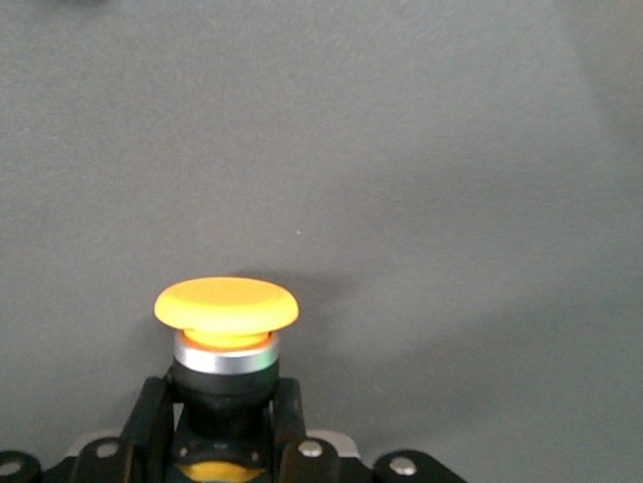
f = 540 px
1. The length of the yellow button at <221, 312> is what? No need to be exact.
39 millimetres
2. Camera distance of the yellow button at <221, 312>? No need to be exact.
138 millimetres
